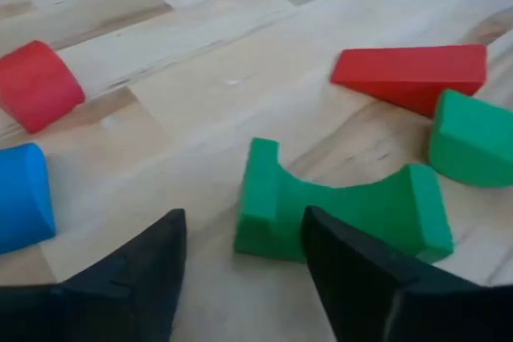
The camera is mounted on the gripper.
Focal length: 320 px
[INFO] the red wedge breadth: 3.2 centimeters
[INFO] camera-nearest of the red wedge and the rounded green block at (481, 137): the rounded green block
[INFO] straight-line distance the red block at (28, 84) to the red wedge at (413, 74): 17.5 centimeters
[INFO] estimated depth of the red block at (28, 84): 13.3 centimeters
